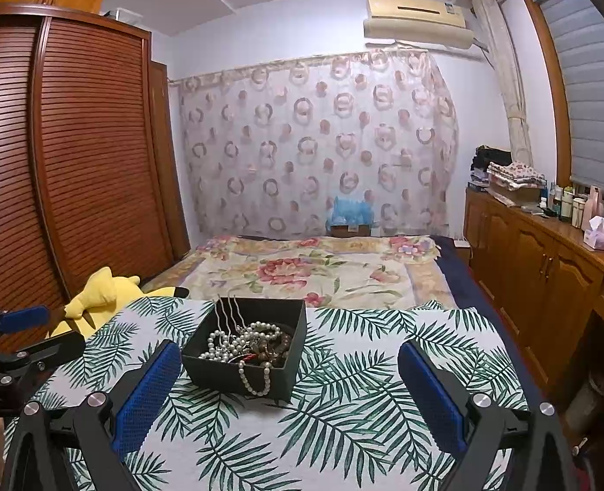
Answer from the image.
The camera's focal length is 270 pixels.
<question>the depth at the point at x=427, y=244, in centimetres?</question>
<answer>About 136.1 cm.</answer>
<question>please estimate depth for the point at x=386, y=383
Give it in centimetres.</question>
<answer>About 27.2 cm.</answer>
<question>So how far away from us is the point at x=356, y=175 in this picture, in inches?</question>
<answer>Close to 81.7 in.</answer>
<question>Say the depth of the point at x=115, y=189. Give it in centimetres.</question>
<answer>Looks like 100.3 cm.</answer>
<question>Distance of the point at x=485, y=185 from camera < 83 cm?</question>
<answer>No.</answer>
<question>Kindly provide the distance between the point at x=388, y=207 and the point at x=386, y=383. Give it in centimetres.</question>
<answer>Estimated: 195.7 cm.</answer>
